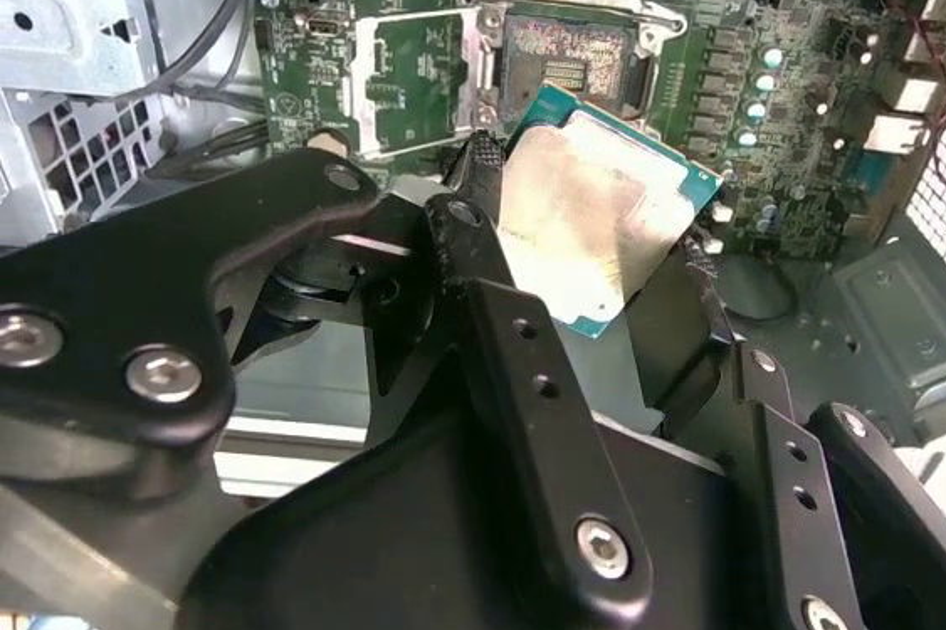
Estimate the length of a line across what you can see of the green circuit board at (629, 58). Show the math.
Actual size: about 27.6 cm
Edge pixels: (261, 58), (861, 58)
Size in the image = 861 - 261 = 600 px
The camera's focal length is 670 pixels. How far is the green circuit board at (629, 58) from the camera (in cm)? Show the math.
Depth = focal length * actual size / size in the image = 670 * 27.6 / 600 = 30.8 cm
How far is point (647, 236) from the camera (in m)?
0.15
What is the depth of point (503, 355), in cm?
7.9
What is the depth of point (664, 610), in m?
0.07
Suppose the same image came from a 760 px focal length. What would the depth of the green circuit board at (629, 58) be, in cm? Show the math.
Depth = focal length * actual size / size in the image = 760 * 27.6 / 600 = 35.0 cm
